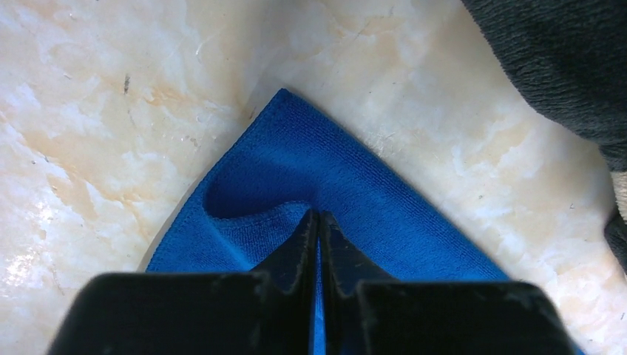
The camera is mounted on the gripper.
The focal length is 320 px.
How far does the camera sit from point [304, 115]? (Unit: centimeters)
15 cm.
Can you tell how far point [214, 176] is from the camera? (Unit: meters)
0.16 m.
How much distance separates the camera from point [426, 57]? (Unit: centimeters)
15 cm.
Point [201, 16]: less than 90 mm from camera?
No.
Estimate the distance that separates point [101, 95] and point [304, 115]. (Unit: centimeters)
9 cm.
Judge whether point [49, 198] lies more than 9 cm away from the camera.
Yes.
